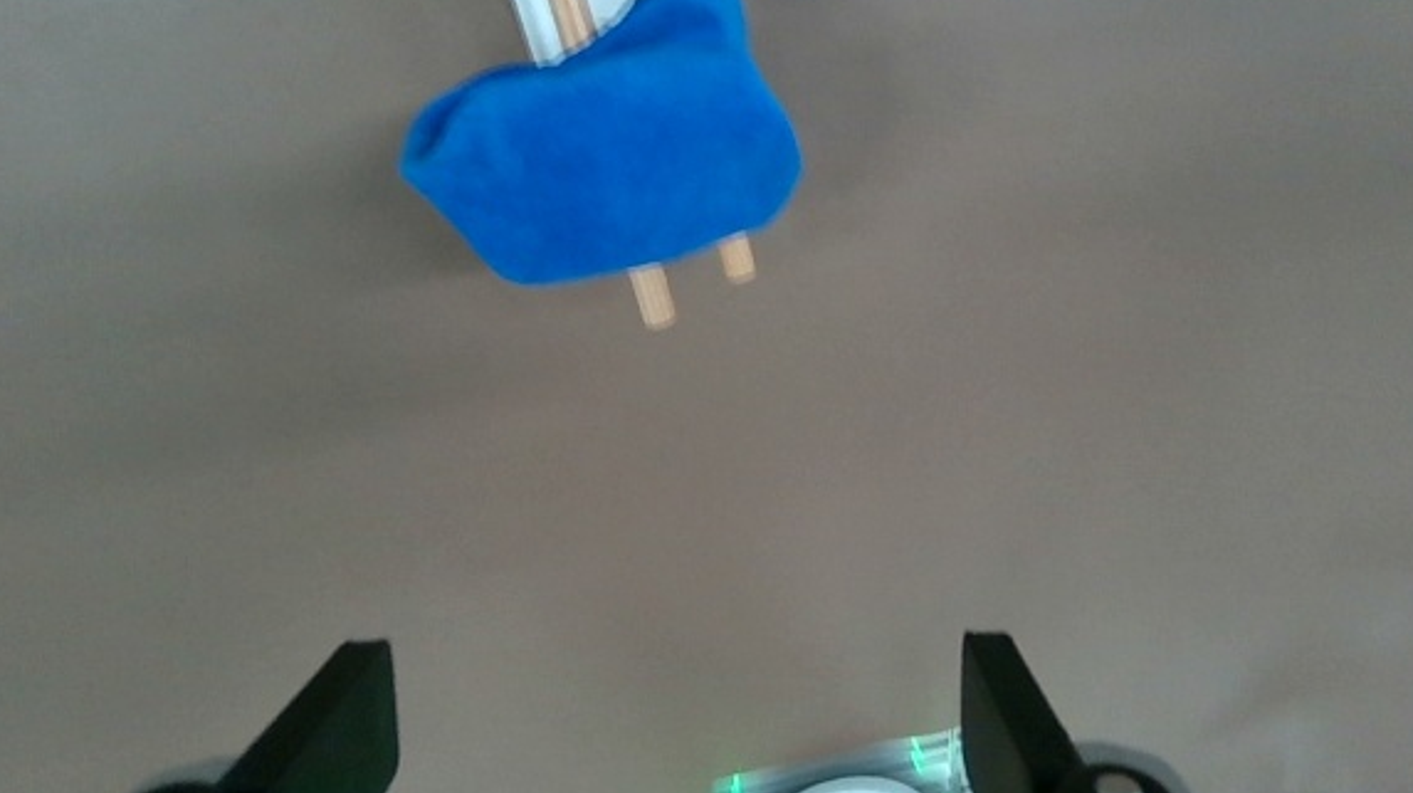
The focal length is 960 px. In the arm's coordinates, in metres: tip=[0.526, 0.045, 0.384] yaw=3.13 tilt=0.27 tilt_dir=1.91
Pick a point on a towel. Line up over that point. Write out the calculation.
Towel: at (608, 146)
Spot straight below the gripper: (660, 247)
Offset right in the image ≈ -0.017 m
Offset up in the image ≈ 0.046 m
Image right, in the arm's axes = (cos(yaw), sin(yaw)) = (cos(3.13), sin(3.13)) = (-1.000, 0.012)
Image up, in the arm's axes = (-sin(yaw), cos(yaw)) = (-0.012, -1.000)
Move = offset right × image right + offset up × image up = -0.017 × (-1.000, 0.012) + 0.046 × (-0.012, -1.000) = (0.016, -0.046) m
New position = tip + move = (0.526, 0.045) + (0.016, -0.046) = (0.542, -0.001) m
Length of the move = √(0.016² + (-0.046)²) = 0.049 m
Lined up to begin with (within 0.02 m)? 0.049 ≥ 0.02, so no
